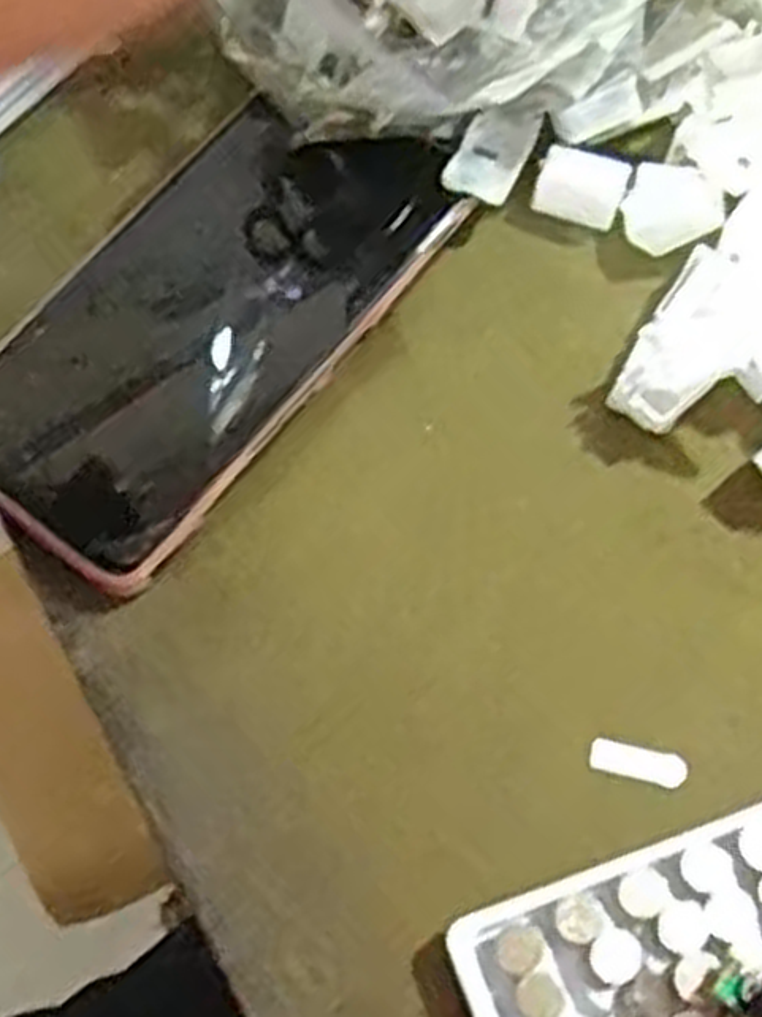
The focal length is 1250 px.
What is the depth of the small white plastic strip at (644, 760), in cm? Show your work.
Opposite edges: (588, 753), (688, 775)
Physical span ≈ 2.6 cm
Span in pixels = √((688 − 588)² + (775 − 753)²) = 102 px
Distance from the camera = focal length × physical span ÷ span in pixels = 1250 × 2.6 ÷ 102 = 31.9 cm
